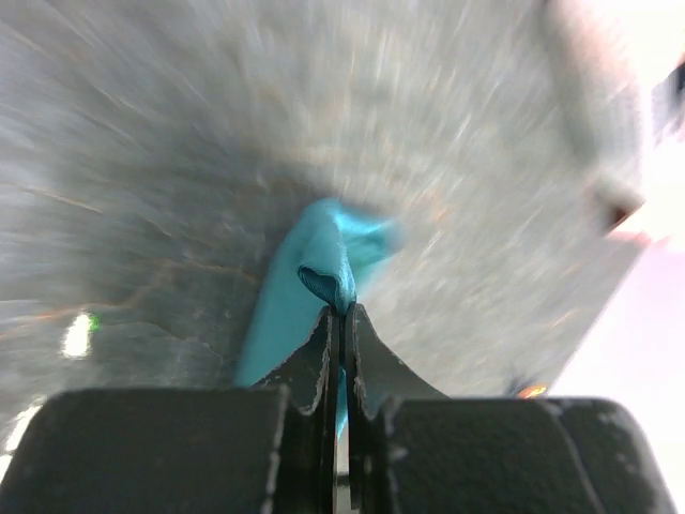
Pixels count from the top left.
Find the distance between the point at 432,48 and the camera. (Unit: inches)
12.2 inches
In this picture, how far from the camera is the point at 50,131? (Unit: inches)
7.7 inches
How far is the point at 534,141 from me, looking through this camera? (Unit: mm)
440 millimeters
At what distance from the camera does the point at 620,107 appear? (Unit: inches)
14.0 inches
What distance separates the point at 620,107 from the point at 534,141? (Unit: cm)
9.2 centimeters
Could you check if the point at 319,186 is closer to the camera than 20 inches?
yes
